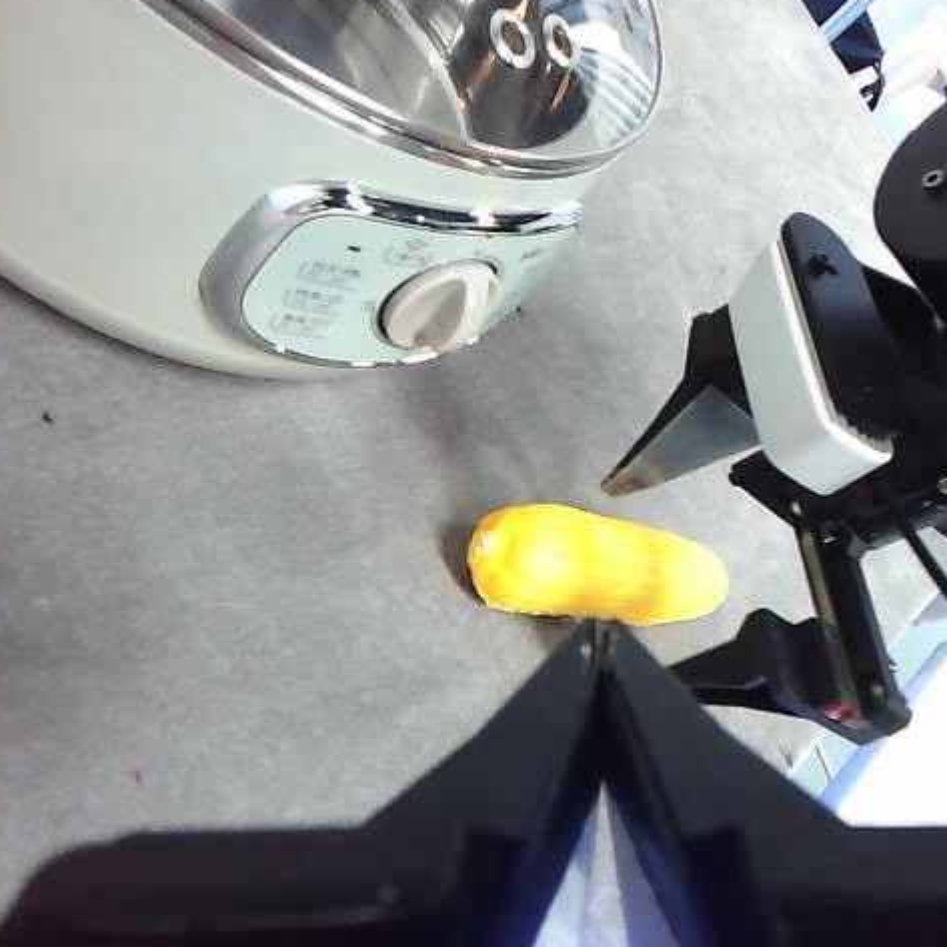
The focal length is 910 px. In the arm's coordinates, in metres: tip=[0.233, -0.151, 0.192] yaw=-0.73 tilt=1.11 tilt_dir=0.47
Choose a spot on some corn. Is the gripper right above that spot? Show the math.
Corn: pixel (541, 557)
Spot straight below the gripper: (203, 883)
Error right in the image ≈ 0.082 m
Error up in the image ≈ 0.114 m
Image right, in the arm's axes = (cos(yaw), sin(yaw)) = (cos(-0.73), sin(-0.73)) = (0.745, -0.667)
Image up, in the arm's axes = (-sin(yaw), cos(yaw)) = (0.667, 0.745)
Move = error right * image right + error up * image up = 0.082 * (0.745, -0.667) + 0.114 * (0.667, 0.745) = (0.137, 0.030) m
Goal = tip + move = (0.233, -0.151) + (0.137, 0.030) = (0.370, -0.121) m
Distance to move = sqrt(0.137^2 + 0.030^2) = 0.140 m
Lined up (within 0.02 m)? 0.140 >= 0.02, so no
